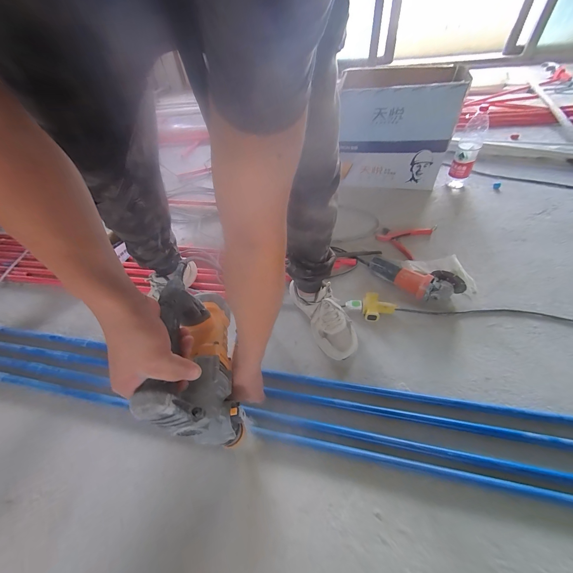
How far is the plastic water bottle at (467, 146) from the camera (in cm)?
110.5
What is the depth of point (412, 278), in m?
0.771
